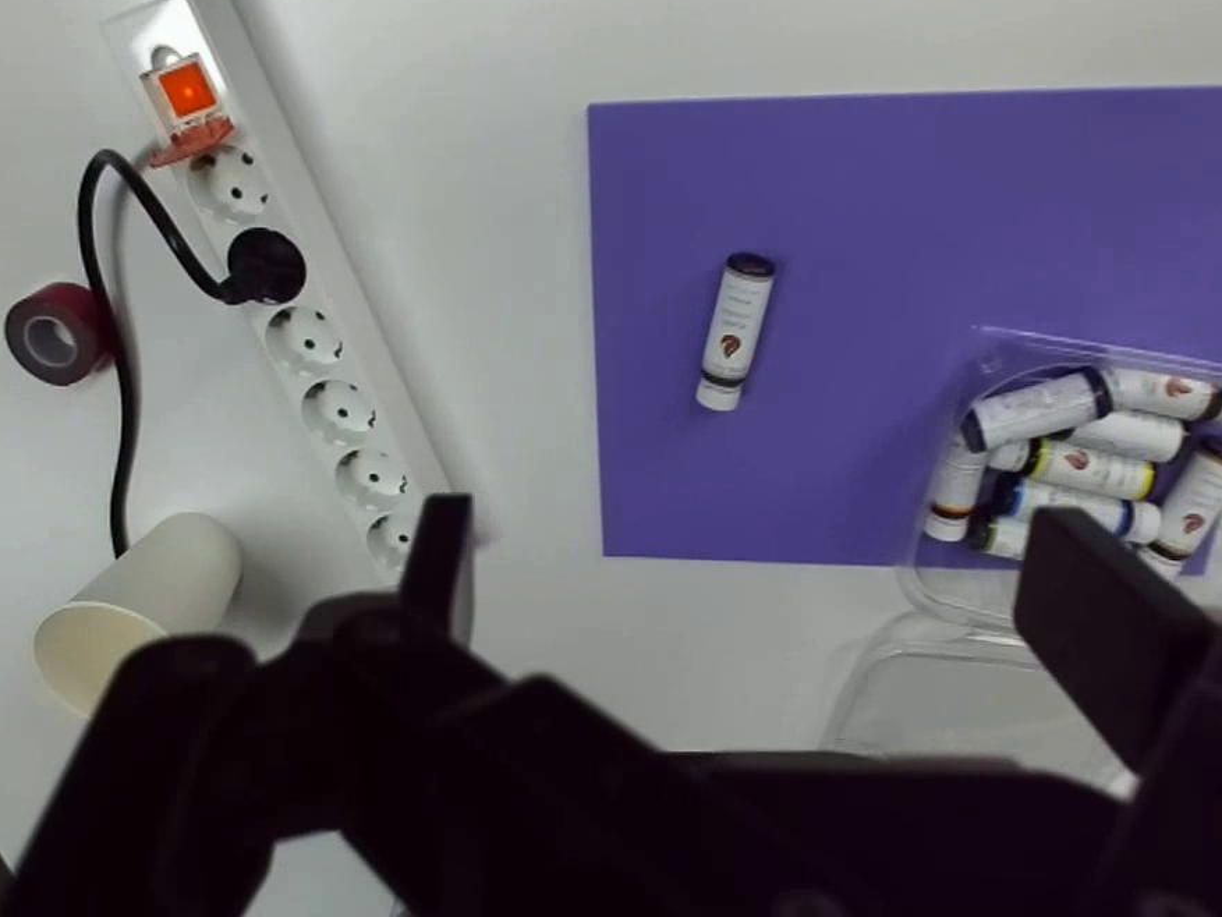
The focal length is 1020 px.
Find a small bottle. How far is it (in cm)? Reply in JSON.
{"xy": [744, 291], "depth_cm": 49.1}
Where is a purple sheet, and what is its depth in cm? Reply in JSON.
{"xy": [1079, 215], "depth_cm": 48.0}
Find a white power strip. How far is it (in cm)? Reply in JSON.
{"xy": [250, 183], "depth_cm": 49.7}
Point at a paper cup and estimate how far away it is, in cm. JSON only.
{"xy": [162, 591], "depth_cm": 55.2}
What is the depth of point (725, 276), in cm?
49.5
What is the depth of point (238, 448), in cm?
59.7
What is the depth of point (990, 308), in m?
0.50
